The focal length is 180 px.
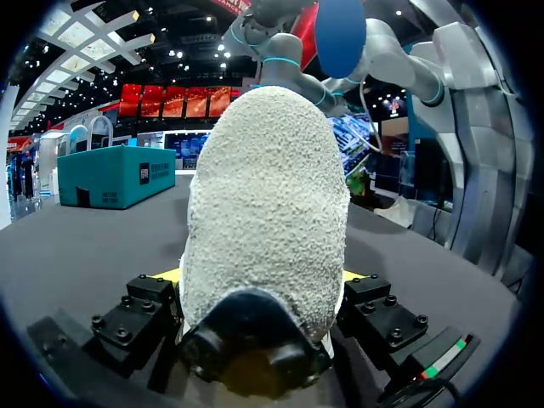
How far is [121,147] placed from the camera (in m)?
0.276

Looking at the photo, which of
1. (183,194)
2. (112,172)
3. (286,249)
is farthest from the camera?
(183,194)

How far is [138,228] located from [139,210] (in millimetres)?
109

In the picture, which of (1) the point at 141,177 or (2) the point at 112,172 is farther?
(1) the point at 141,177

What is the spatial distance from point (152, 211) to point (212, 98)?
20.345ft

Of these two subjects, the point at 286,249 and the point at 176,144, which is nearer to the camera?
the point at 286,249

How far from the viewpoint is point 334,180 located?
2.50 inches

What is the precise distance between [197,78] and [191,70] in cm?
38.1

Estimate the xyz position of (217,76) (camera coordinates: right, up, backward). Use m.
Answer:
(-1.657, 4.383, -4.949)

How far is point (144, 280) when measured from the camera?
0.225 feet

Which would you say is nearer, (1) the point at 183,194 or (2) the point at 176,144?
(1) the point at 183,194

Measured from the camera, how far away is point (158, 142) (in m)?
4.805

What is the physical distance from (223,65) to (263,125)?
6.700 metres

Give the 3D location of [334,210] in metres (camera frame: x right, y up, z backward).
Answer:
(0.025, -0.003, -0.062)

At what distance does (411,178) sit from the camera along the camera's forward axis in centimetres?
179.9

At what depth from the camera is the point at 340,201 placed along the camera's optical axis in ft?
0.207

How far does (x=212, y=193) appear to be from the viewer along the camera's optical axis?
61 millimetres

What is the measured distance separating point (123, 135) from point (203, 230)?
666.9 centimetres

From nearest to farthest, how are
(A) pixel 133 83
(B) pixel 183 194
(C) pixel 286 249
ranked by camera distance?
(C) pixel 286 249 → (B) pixel 183 194 → (A) pixel 133 83

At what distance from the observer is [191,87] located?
480.6 centimetres

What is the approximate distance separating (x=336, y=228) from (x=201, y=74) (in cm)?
666.3

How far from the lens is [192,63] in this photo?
4.317m

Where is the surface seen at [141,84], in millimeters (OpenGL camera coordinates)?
(-4160, 3980, -3983)
